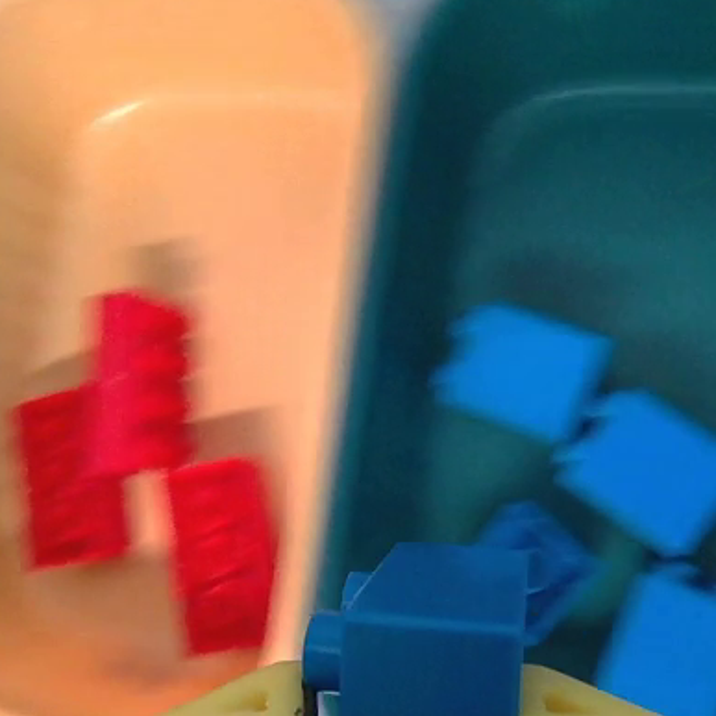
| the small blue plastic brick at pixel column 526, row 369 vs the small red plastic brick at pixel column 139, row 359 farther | small red plastic brick |
